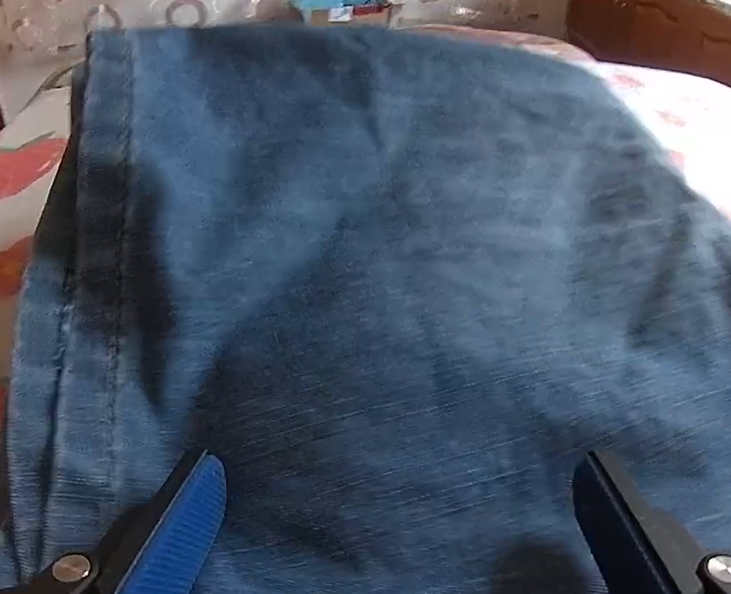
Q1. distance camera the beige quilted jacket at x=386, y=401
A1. I can't tell, because I don't see any beige quilted jacket.

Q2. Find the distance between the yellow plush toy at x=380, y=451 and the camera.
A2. I'd need a view that shows the yellow plush toy, and this one doesn't.

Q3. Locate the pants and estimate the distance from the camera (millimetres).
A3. x=376, y=295, 154 mm

